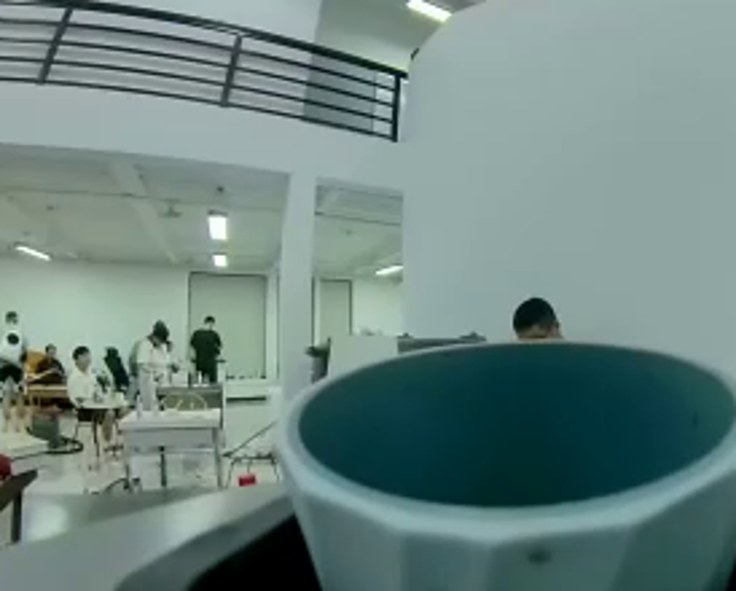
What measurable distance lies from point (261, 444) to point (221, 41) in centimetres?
314.5

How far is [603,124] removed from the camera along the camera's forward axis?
1.469 metres

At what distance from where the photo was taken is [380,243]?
5938 millimetres

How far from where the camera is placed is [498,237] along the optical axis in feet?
7.095

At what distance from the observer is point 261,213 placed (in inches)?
180.99

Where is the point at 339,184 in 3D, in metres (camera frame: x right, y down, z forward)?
(-0.253, -0.908, 3.380)

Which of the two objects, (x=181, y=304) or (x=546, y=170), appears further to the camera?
(x=181, y=304)

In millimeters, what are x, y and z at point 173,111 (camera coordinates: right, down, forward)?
(-1535, -1341, 3004)

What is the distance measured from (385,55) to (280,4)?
6.591 feet

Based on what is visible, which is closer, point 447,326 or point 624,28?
point 624,28

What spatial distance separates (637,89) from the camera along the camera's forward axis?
4.238ft

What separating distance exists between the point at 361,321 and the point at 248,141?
15.308 feet

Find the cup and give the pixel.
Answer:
(522, 576)

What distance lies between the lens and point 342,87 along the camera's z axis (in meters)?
3.627

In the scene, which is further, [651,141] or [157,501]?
[157,501]

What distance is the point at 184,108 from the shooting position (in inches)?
119.29

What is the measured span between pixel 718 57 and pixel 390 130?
9.909 feet

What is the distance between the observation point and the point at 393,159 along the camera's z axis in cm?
348.7
